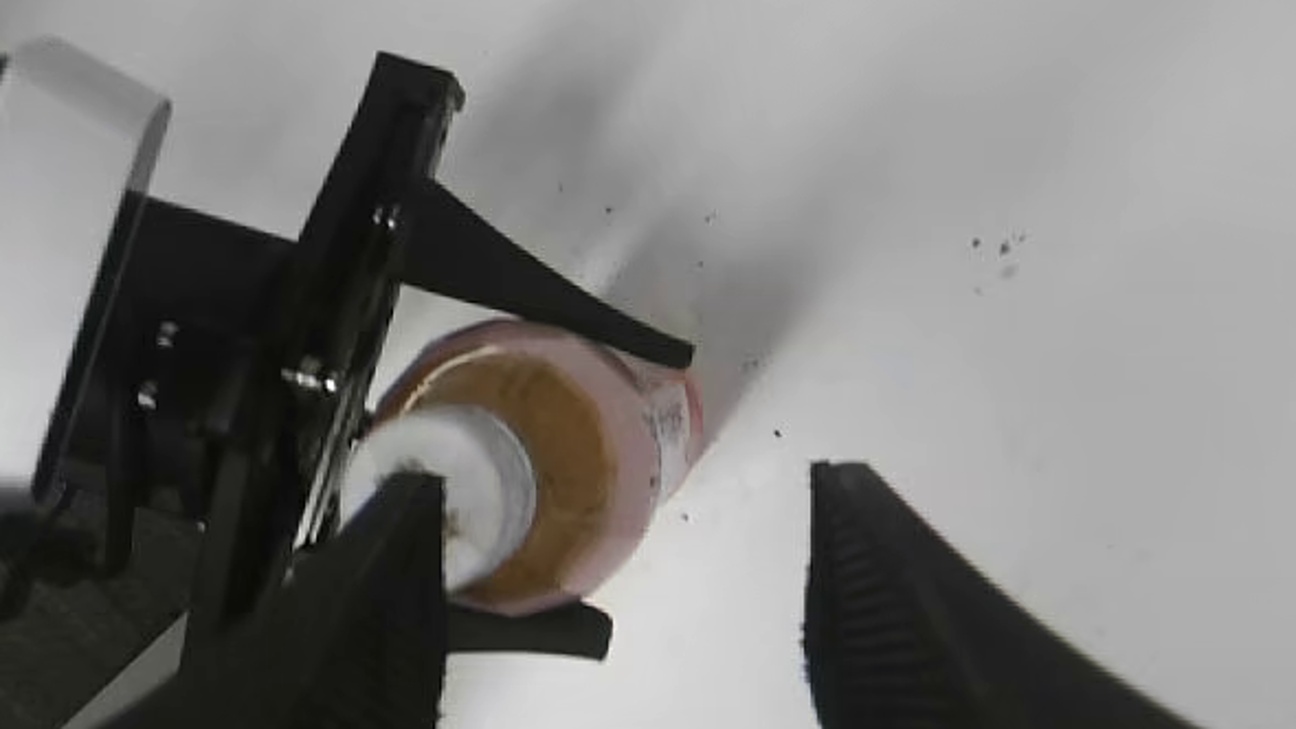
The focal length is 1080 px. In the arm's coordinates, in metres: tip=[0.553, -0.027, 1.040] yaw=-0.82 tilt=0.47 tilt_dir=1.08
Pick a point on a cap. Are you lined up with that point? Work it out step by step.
Cap: at (468, 466)
Going straight down, the gripper lands at: (737, 407)
Gap right in the picture: about -0.033 m
Gap up in the picture: about 0.003 m
Picture right, in the arm's axes = (cos(yaw), sin(yaw)) = (cos(-0.82), sin(-0.82)) = (0.682, -0.731)
Picture up, in the arm's axes = (-sin(yaw), cos(yaw)) = (0.731, 0.682)
Move = gap right * picture right + gap up * picture up = -0.033 * (0.682, -0.731) + 0.003 * (0.731, 0.682) = (-0.020, 0.026) m
New position = tip + move = (0.553, -0.027) + (-0.020, 0.026) = (0.533, -0.001) m
Length of the move = sqrt((-0.020)^2 + 0.026^2) = 0.033 m
Lined up (within 0.02 m)? 0.033 >= 0.02, so no
